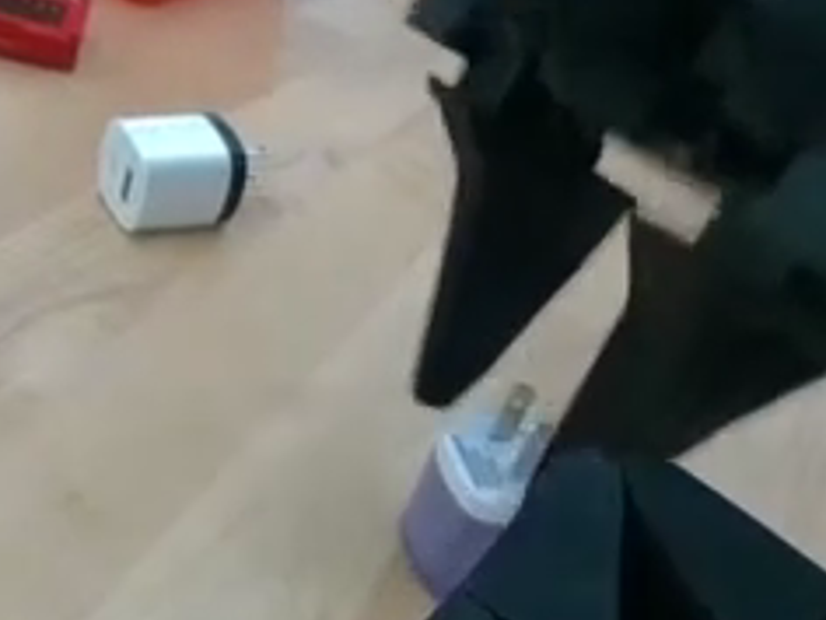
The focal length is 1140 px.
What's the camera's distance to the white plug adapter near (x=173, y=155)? 32.8 cm
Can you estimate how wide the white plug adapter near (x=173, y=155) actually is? 4.4 cm
